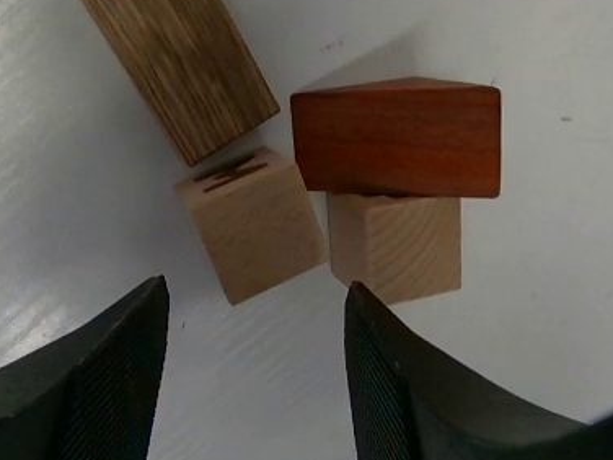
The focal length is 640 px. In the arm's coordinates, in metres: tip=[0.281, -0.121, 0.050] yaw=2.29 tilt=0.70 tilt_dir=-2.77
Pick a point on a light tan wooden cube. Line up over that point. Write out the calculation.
Light tan wooden cube: at (248, 224)
Where the gripper would land: (236, 266)
Offset right in the image ≈ 0.003 m
Offset up in the image ≈ 0.012 m
Image right, in the arm's axes = (cos(yaw), sin(yaw)) = (cos(2.29), sin(2.29)) = (-0.659, 0.752)
Image up, in the arm's axes = (-sin(yaw), cos(yaw)) = (-0.752, -0.659)
Move = offset right × image right + offset up × image up = 0.003 × (-0.659, 0.752) + 0.012 × (-0.752, -0.659) = (-0.011, -0.006) m
Target = tip + move = (0.281, -0.121) + (-0.011, -0.006) = (0.270, -0.127) m
Distance to move = √((-0.011)² + (-0.006)²) = 0.013 m
Lined up already (within 0.02 m)? 0.013 < 0.02, so yes
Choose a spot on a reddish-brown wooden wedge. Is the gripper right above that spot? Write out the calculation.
Reddish-brown wooden wedge: at (398, 137)
Where the gripper would land: (236, 266)
Offset right in the image ≈ 0.047 m
Offset up in the image ≈ 0.032 m
Image right, in the arm's axes = (cos(yaw), sin(yaw)) = (cos(2.29), sin(2.29)) = (-0.659, 0.752)
Image up, in the arm's axes = (-sin(yaw), cos(yaw)) = (-0.752, -0.659)
Move = offset right × image right + offset up × image up = 0.047 × (-0.659, 0.752) + 0.032 × (-0.752, -0.659) = (-0.055, 0.014) m
Target = tip + move = (0.281, -0.121) + (-0.055, 0.014) = (0.226, -0.107) m
Distance to move = √((-0.055)² + 0.014²) = 0.057 m
Lined up (within 0.02 m)? 0.057 ≥ 0.02, so no
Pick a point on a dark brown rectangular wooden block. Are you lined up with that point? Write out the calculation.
Dark brown rectangular wooden block: at (170, 31)
Where the gripper would land: (236, 266)
Offset right in the image ≈ -0.015 m
Offset up in the image ≈ 0.059 m
Image right, in the arm's axes = (cos(yaw), sin(yaw)) = (cos(2.29), sin(2.29)) = (-0.659, 0.752)
Image up, in the arm's axes = (-sin(yaw), cos(yaw)) = (-0.752, -0.659)
Move = offset right × image right + offset up × image up = -0.015 × (-0.659, 0.752) + 0.059 × (-0.752, -0.659) = (-0.034, -0.050) m
Target = tip + move = (0.281, -0.121) + (-0.034, -0.050) = (0.247, -0.171) m
Distance to move = √((-0.034)² + (-0.050)²) = 0.060 m
Lined up (within 0.02 m)? 0.060 ≥ 0.02, so no
